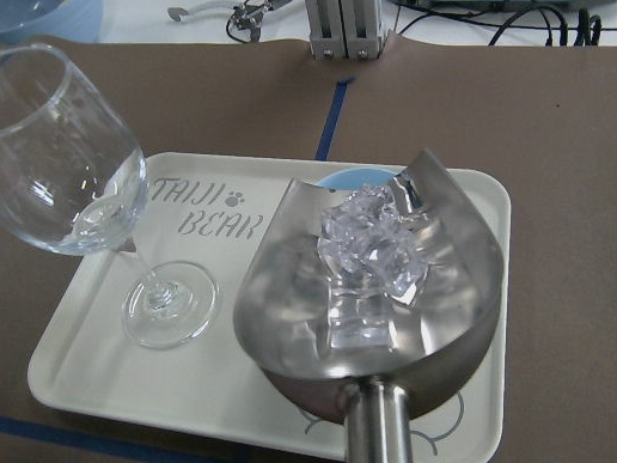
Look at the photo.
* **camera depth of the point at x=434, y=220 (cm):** 18.5
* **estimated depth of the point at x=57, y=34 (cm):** 72.2
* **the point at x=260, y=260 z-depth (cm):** 18.8
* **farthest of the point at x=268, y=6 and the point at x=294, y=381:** point at x=268, y=6
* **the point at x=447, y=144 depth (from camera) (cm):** 45.0
